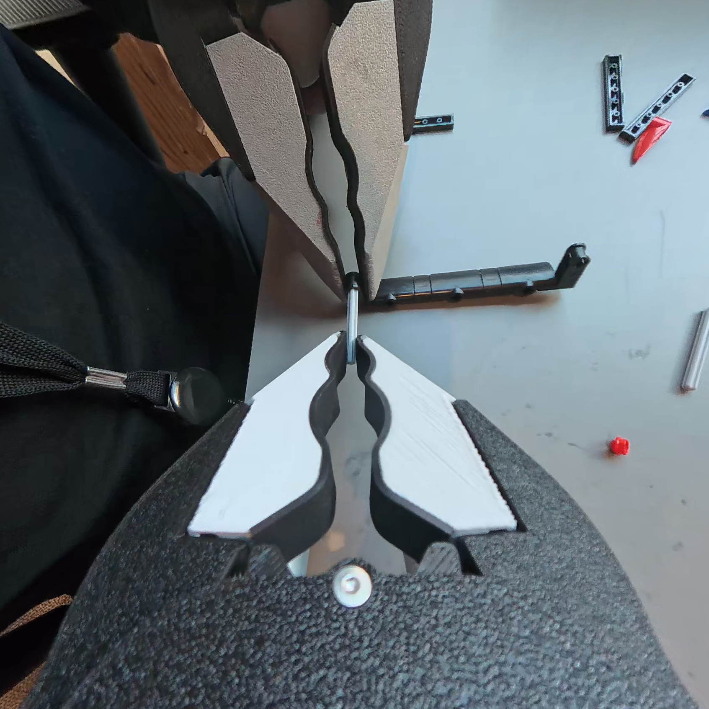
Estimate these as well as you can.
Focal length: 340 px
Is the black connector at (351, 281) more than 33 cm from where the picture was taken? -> No.
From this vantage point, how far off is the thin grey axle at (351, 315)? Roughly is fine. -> Approx. 15 cm.
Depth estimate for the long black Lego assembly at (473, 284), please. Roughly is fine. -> Approx. 16 cm.
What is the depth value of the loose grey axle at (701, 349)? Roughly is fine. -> Approx. 14 cm.
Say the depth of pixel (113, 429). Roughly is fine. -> Approx. 16 cm.
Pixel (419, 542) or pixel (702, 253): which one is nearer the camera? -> Pixel (419, 542).
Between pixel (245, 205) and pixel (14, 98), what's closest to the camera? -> Pixel (14, 98).
